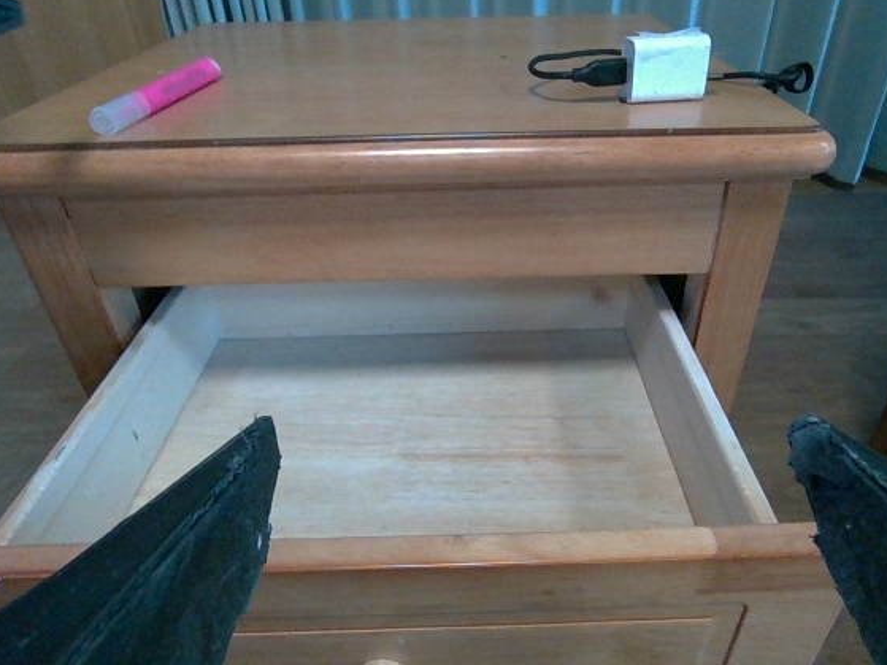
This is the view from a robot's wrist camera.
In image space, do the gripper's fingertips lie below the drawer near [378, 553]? no
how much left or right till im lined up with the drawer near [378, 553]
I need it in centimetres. left by 4.4
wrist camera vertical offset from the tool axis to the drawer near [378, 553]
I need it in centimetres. down by 12.9
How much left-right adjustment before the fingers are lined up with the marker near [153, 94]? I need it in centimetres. left by 20.1
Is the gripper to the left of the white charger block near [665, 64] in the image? yes
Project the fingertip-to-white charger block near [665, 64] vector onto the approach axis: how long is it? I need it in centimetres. 31.4
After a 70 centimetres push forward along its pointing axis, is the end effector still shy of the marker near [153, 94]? no
